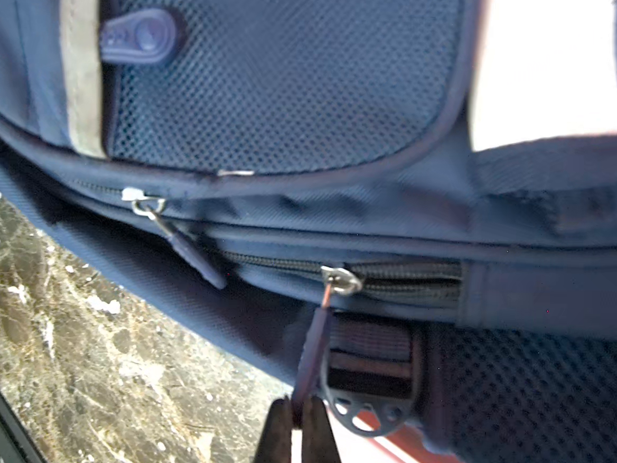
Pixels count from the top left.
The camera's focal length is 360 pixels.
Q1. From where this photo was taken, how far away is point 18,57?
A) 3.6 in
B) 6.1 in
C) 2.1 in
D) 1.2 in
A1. A

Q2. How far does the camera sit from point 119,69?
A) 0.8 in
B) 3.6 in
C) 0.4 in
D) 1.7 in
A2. B

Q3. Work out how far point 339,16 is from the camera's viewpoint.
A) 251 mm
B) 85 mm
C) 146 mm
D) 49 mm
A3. B

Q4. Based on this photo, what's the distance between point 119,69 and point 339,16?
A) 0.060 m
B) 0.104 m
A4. A

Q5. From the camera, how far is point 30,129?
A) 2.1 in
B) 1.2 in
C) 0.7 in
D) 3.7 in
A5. D

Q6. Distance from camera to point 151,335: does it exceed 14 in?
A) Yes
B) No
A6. B

